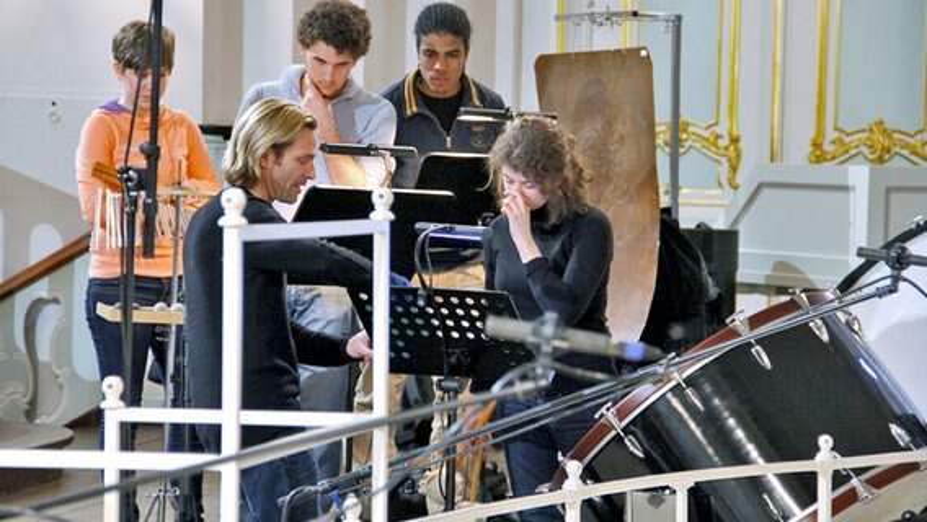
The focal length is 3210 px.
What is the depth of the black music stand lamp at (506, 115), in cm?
973.4
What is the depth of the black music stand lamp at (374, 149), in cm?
895.3
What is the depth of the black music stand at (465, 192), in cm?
910.9
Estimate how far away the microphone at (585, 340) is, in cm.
331.2
